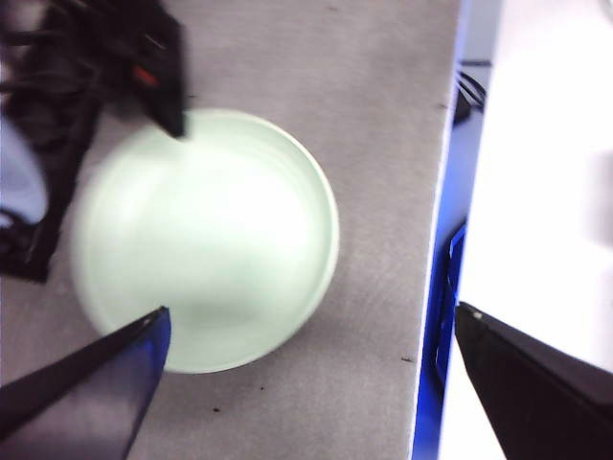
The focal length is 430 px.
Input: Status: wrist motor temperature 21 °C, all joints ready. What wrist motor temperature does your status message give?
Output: 21 °C
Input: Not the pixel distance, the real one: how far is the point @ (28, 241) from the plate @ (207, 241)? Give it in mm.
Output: Roughly 196 millimetres.
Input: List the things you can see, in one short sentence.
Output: I can see a pale round plate, a grey surface, dark objects at the left, a blue edge, a bright white area and two dark gripper fingers.
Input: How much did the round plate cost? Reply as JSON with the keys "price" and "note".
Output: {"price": null, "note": "The price can't be told from the photo."}
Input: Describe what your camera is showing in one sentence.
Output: A pale green round plate lies on a speckled grey surface, with dark objects at the left, a blue edge and a bright white area at the right, and dark gripper fingers in the lower corners.
